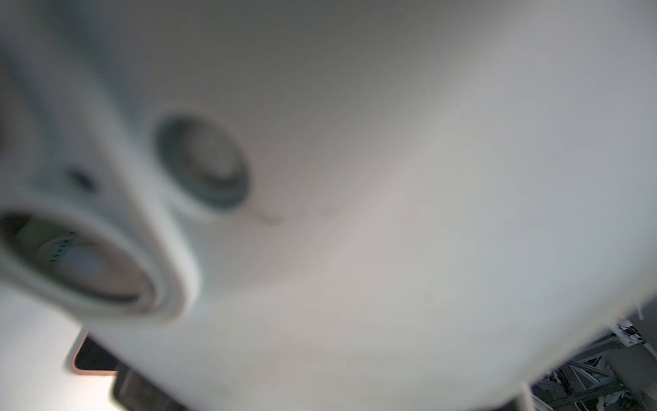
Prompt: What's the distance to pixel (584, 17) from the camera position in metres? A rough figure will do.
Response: roughly 0.04 meters

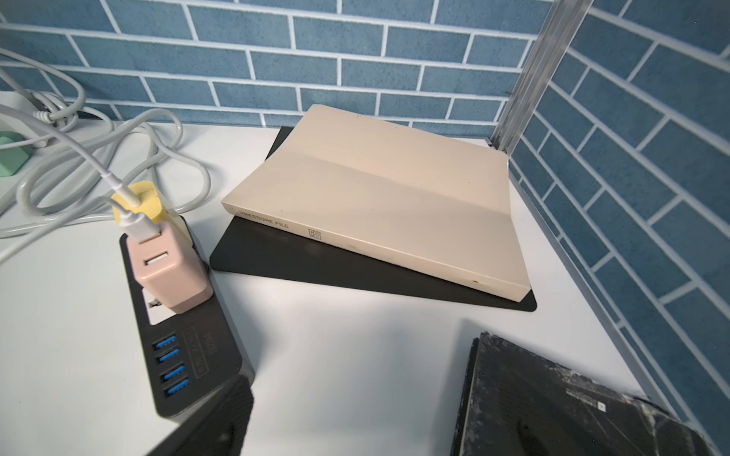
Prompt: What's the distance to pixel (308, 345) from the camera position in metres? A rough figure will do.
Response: roughly 0.20 meters

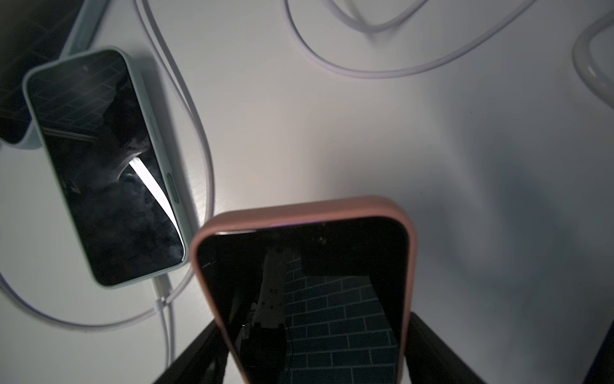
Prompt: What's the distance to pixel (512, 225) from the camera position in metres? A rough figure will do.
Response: roughly 0.15 meters

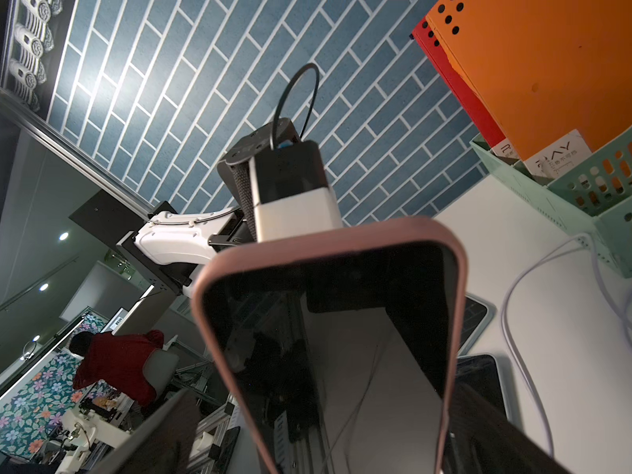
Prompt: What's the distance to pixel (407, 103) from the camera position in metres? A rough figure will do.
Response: roughly 0.57 meters

